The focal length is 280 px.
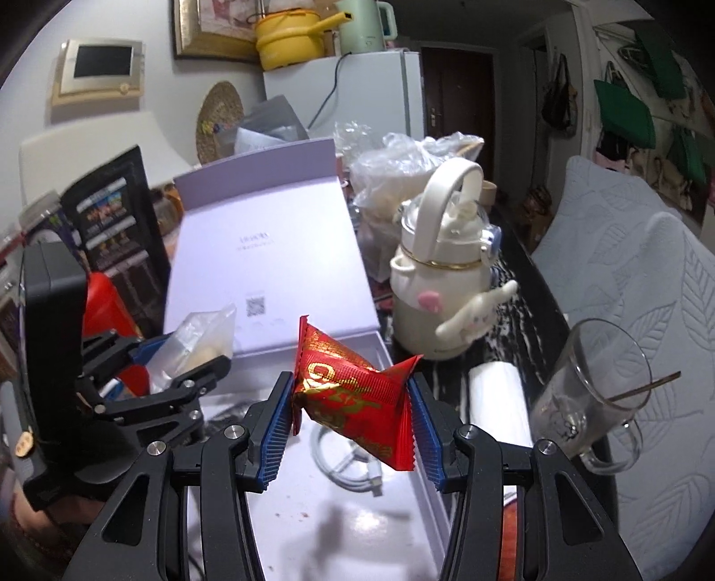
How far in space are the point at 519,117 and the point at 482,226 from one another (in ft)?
10.55

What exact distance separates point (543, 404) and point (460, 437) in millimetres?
160

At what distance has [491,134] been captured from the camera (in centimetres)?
269.1

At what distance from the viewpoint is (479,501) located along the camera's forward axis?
0.155ft

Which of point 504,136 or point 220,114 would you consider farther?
point 504,136

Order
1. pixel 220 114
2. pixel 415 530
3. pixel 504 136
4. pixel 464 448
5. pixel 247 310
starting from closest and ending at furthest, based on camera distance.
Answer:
pixel 464 448
pixel 415 530
pixel 247 310
pixel 220 114
pixel 504 136

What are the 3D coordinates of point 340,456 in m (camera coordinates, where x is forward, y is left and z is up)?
(0.208, 0.010, -0.129)

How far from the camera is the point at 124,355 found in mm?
146

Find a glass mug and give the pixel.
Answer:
(585, 402)

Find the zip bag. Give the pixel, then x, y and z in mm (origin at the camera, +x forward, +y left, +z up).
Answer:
[200,334], at (165, 102, -20)

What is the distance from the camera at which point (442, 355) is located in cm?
26.3

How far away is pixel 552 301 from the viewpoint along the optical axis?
1.103 ft

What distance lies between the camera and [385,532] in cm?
15.3

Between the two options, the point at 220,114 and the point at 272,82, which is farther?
the point at 272,82

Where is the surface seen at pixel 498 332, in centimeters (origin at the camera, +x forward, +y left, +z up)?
(30.4, -18.0, -3.4)

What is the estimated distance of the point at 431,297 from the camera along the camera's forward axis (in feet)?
0.71

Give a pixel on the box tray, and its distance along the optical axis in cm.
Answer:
(358, 514), 16.8 cm

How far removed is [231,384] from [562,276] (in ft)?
2.39

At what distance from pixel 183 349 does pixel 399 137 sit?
340 mm

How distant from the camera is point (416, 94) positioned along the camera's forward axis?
641mm

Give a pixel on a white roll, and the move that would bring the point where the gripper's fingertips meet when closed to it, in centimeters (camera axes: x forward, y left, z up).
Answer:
[495, 393], offset (8.1, -12.6, -4.2)
